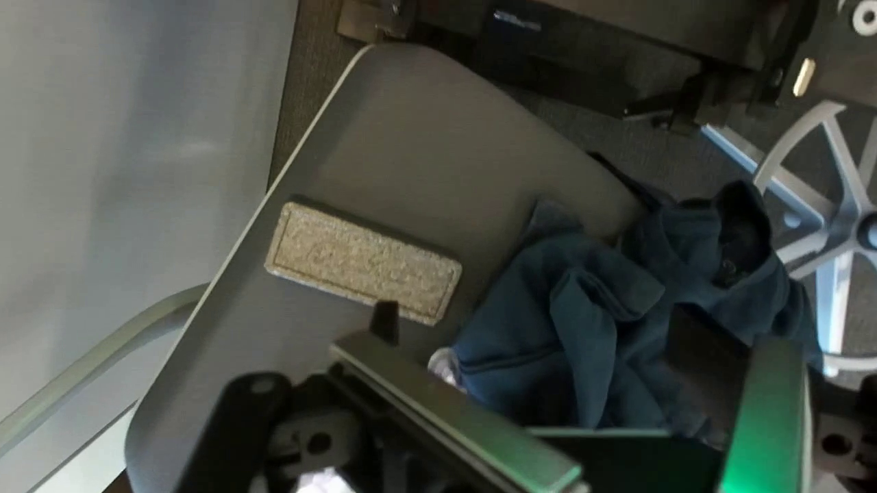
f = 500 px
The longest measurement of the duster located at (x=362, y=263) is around 0.124 m.
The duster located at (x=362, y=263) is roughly 0.052 m across.
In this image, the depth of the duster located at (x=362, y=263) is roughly 0.335 m.
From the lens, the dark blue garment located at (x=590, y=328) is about 0.303 m away.
